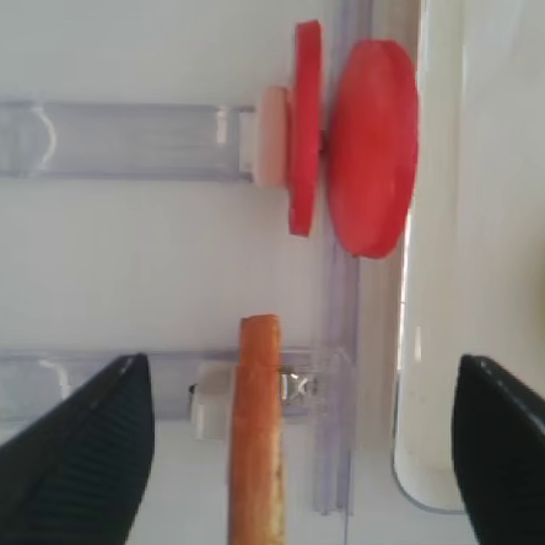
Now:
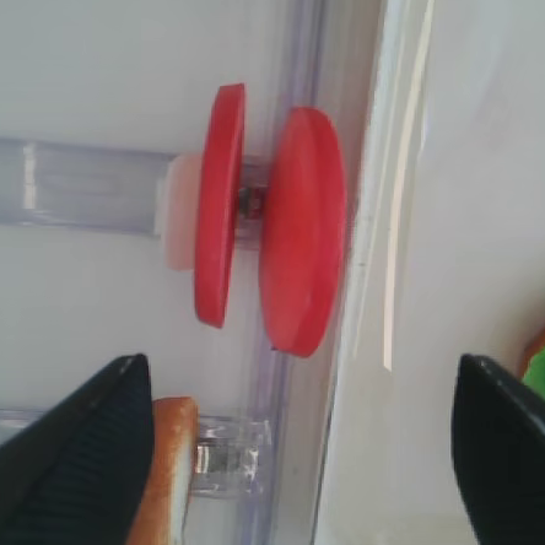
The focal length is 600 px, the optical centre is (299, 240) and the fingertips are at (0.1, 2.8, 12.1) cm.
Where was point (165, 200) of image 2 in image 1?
[253, 132]
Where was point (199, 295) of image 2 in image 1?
[291, 209]
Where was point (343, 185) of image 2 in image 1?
[417, 98]
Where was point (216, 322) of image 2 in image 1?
[305, 231]
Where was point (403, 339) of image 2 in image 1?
[461, 257]
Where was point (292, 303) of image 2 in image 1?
[372, 208]
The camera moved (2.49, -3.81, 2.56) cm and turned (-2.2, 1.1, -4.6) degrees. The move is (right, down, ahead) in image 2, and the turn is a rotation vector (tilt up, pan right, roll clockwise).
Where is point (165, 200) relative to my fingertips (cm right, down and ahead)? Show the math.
Match in image 1: (253, 132)
Lens distortion: small
With the camera's turn undone = (253, 132) rotated by (2.2, -1.1, 4.6) degrees = (251, 104)
Shift in y = 104 − 200 = -96 px
Pixels from centre = 104 − 240 = -136 px
Depth = (focal length × move down − pixels from centre × move ahead) / shift = (600 × (-3.81) − (-136) × 2.56) / (-96) = (-2286 − (-348.16)) / (-96) = -1937.84 / (-96) = 20.2 cm
Right of the camera = (x − centre x) × depth / focal length = (165 − 299) × 20.2 / 600 = -4.5 cm
Down from the camera = (y − centre y) × depth / focal length = (200 − 240) × 20.2 / 600 = -1.3 cm
Offset = (right, down, depth) − fingertips = (-4.5, -1.3, 20.2) − (0.1, 2.8, 12.1) = (-4.6, -4.1, 8.1) cm
Would closing now pinch that exact spot? no
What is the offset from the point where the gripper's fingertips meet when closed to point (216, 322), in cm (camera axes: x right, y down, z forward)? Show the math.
Match in image 1: (305, 231)
Lens distortion: small
With the camera's turn undone = (305, 231) rotated by (2.2, -1.1, 4.6) degrees = (295, 208)
Shift in y = 208 − 322 = -114 px
Pixels from centre = 208 − 240 = -32 px
Depth = (focal length × move down − pixels from centre × move ahead) / shift = (600 × (-3.81) − (-32) × 2.56) / (-114) = (-2286 − (-81.92)) / (-114) = -2204.08 / (-114) = 19.3 cm
Right of the camera = (x − centre x) × depth / focal length = (216 − 299) × 19.3 / 600 = -2.7 cm
Down from the camera = (y − centre y) × depth / focal length = (322 − 240) × 19.3 / 600 = 2.6 cm
Offset = (right, down, depth) − fingertips = (-2.7, 2.6, 19.3) − (0.1, 2.8, 12.1) = (-2.8, -0.2, 7.2) cm
Would closing now pinch that exact spot? no
